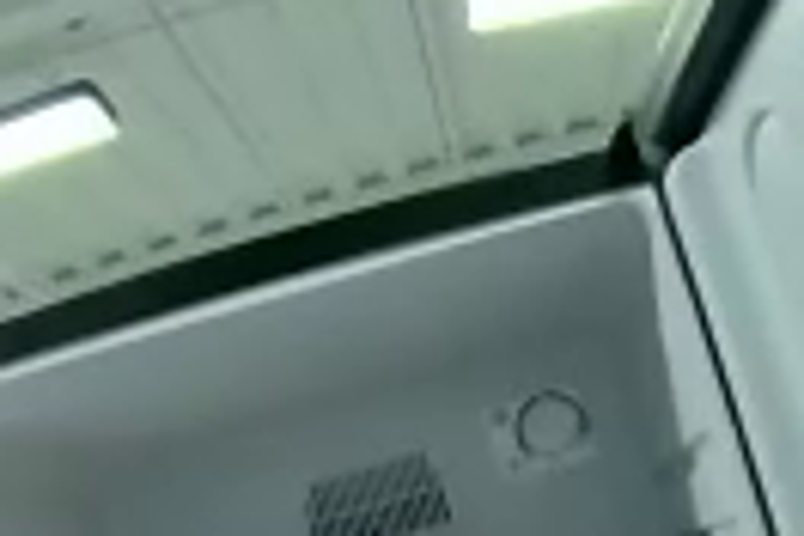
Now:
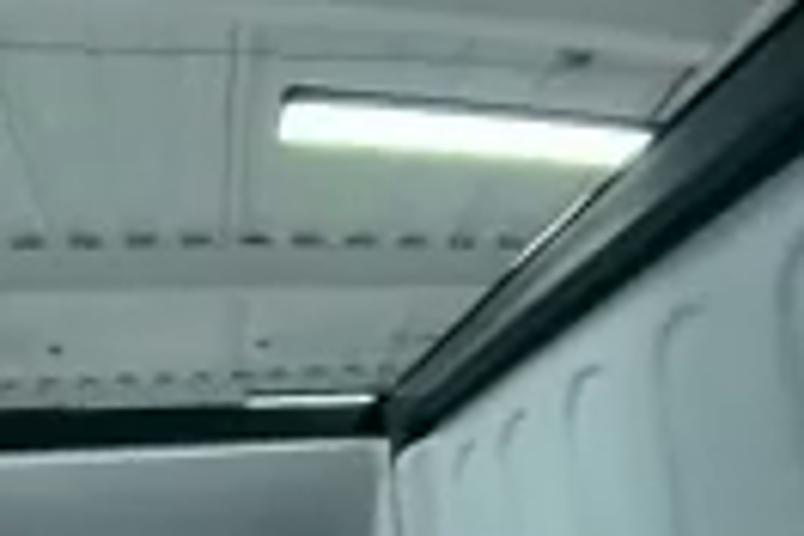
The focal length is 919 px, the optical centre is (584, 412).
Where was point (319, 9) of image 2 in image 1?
out of view
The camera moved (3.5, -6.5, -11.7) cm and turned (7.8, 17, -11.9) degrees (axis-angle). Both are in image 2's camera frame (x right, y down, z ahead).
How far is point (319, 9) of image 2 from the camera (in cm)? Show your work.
Match in image 1: out of view, so can't triangulate
Depth ≈ 229.3 cm
